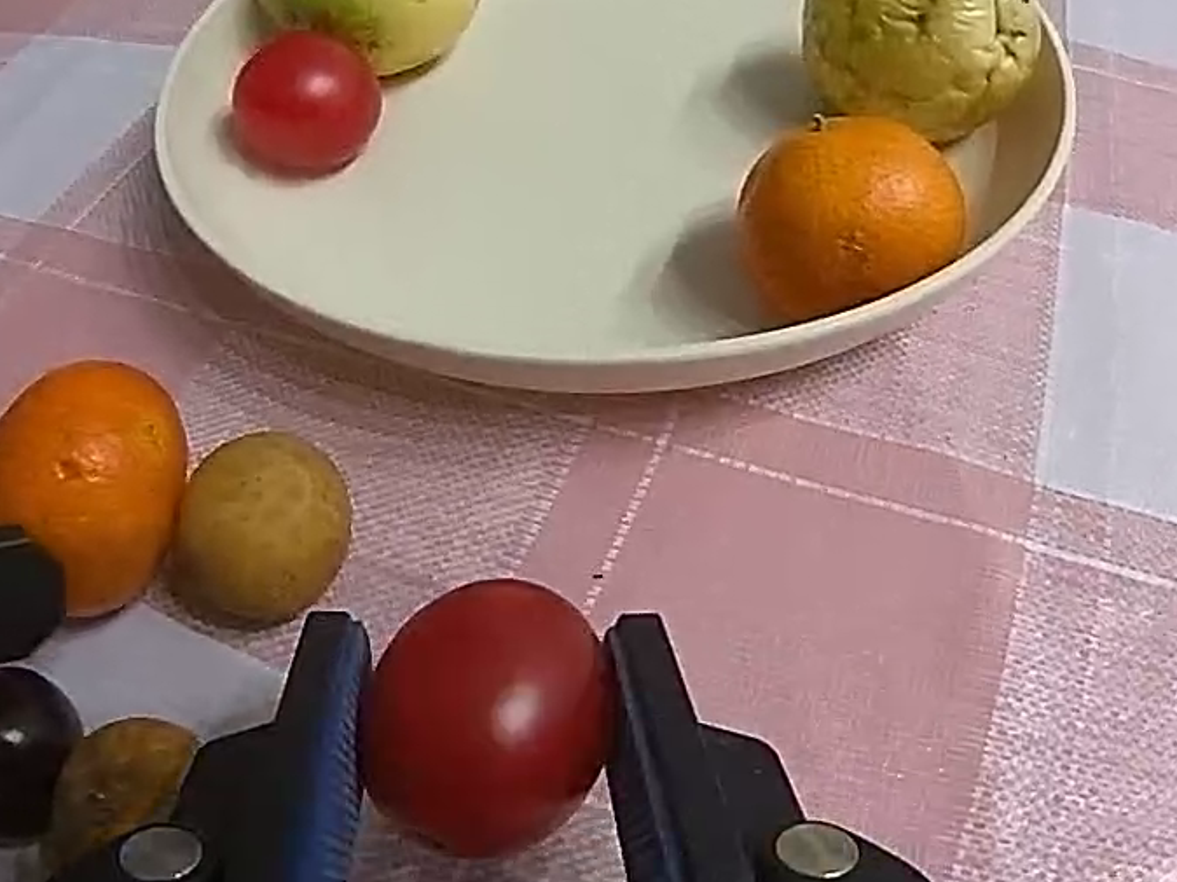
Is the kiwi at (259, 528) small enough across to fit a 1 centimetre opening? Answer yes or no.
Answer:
no
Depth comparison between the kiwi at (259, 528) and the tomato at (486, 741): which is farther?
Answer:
the kiwi
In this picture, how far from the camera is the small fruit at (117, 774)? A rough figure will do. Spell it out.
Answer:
thirteen centimetres
